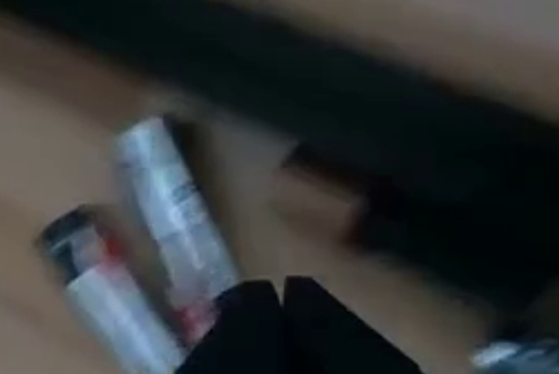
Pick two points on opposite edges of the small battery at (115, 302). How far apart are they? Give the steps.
Actual size ≈ 1.3 cm
Edge pixels: (85, 320), (139, 288)
Size in the image = √((139 - 85)² + (320 - 288)²) = 63 px
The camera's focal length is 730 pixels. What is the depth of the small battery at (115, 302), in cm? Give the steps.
Depth = focal length · actual size / size in the image = 730 · 1.3 / 63 = 15.1 cm
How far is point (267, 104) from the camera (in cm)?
12.4
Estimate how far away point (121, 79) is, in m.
0.156
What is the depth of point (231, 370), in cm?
7.4
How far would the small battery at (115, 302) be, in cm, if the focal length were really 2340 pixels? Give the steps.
Depth = focal length · actual size / size in the image = 2340 · 1.3 / 63 = 48.3 cm
